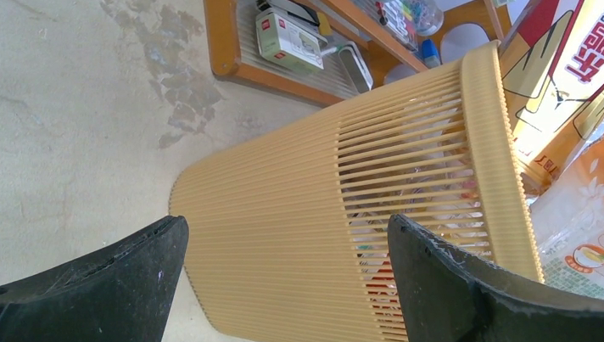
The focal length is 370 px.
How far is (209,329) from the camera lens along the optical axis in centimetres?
37.4

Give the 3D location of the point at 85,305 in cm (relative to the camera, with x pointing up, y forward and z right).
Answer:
(-2.9, 7.9, -4.7)

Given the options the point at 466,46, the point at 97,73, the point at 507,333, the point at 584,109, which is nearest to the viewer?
the point at 507,333

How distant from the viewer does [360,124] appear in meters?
0.24

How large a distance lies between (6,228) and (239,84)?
0.30 metres

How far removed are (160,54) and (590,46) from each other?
1.186 ft

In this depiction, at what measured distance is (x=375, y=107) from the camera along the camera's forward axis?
246 mm

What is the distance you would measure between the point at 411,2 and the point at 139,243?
639 millimetres

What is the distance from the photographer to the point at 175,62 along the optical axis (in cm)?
39.6

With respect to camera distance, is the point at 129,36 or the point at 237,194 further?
the point at 129,36

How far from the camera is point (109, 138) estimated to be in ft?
1.05

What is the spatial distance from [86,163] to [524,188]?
0.32 meters

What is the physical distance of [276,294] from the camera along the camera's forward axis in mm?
300

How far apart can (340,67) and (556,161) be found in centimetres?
56.8

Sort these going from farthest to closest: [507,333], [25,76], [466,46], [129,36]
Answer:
[466,46]
[129,36]
[25,76]
[507,333]

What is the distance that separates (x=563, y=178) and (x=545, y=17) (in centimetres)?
8.7

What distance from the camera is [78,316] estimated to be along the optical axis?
7.6 centimetres

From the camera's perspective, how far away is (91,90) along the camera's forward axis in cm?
31.5

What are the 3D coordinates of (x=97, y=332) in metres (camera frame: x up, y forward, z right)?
(-0.037, 0.084, -0.047)

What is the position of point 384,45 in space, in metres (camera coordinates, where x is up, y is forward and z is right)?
(0.178, 0.512, 0.117)

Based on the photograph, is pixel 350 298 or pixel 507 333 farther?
pixel 350 298

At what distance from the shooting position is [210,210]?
12.78 inches

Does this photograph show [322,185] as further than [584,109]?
Yes
